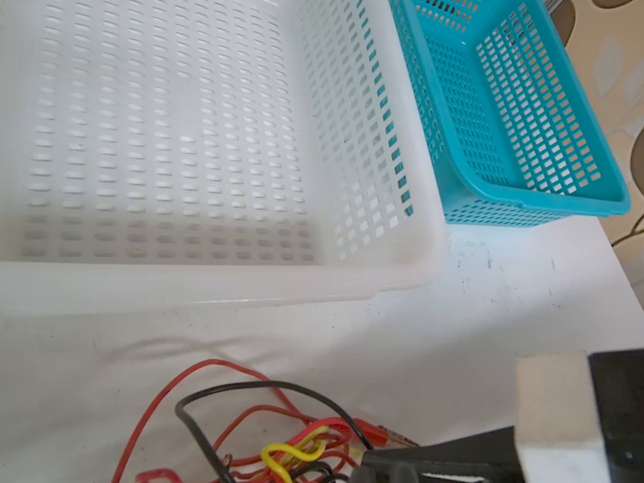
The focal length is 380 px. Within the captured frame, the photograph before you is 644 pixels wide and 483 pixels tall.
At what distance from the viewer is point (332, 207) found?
31.0 cm

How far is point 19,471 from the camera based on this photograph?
0.199 m

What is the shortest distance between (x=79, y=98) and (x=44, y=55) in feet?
0.108

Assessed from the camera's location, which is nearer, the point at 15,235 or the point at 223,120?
the point at 15,235

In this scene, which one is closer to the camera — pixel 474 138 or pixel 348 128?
pixel 348 128

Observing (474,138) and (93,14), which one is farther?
(474,138)

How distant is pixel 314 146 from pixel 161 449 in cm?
23.4

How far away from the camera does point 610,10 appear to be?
21.97 inches

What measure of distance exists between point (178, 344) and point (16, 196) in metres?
0.114

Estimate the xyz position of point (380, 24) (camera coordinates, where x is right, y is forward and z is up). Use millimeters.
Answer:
(46, 294, 151)

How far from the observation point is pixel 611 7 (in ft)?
1.824

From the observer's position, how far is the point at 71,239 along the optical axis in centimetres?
24.7

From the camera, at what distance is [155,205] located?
0.899 ft

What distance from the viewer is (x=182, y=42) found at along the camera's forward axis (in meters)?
0.340

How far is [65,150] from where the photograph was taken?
10.54 inches

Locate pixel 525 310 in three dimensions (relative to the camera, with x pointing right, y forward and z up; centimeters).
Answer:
(22.3, 38.3, -7.1)

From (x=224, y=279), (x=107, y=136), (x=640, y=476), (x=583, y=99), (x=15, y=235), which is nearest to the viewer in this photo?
(x=640, y=476)

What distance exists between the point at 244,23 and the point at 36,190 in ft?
0.734

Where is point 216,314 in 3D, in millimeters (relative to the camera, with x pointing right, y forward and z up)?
(-67, 264, -46)

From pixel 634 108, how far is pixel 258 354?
649 mm

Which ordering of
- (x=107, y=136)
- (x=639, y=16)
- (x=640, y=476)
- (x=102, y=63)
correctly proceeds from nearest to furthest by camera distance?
(x=640, y=476) < (x=107, y=136) < (x=102, y=63) < (x=639, y=16)

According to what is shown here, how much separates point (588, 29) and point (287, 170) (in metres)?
0.596

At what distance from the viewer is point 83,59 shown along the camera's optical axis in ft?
0.983
